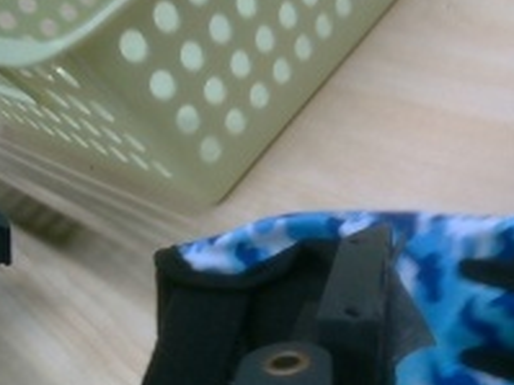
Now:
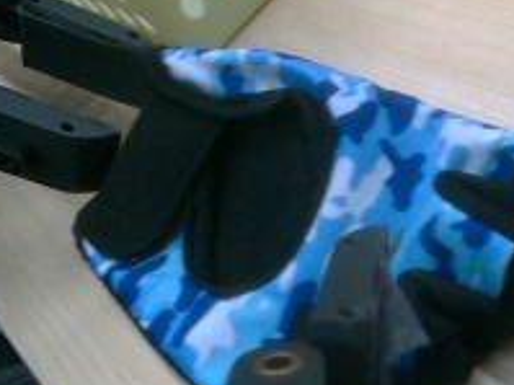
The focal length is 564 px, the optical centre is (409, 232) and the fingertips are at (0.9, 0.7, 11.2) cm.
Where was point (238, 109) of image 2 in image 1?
[261, 275]
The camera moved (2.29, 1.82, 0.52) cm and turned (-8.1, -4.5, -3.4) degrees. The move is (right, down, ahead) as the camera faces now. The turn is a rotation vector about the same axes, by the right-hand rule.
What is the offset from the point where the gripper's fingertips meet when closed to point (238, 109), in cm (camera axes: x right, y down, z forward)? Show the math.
Same point in image 1: (261, 275)
Lens distortion: small
Corrected for the turn = (261, 275) rotated by (8.1, 4.5, 3.4) degrees = (308, 188)
Shift in y = 188 - 109 = 79 px
Pixels from centre = 188 - 232 = -44 px
Depth = (focal length × move down - pixels from centre × move ahead) / shift = (564 × 1.82 - (-44) × 0.52) / 79 = (1026.48 - (-22.88)) / 79 = 1049.36 / 79 = 13.3 cm
Right of the camera = (x - centre x) × depth / focal length = (238 - 409) × 13.3 / 564 = -4.0 cm
Down from the camera = (y - centre y) × depth / focal length = (109 - 232) × 13.3 / 564 = -2.9 cm
From the fingertips = (right, down, depth) - fingertips = (-4.0, -2.9, 13.3) - (0.9, 0.7, 11.2) = (-4.9, -3.6, 2.1) cm
Is that point where the fingertips would close? no
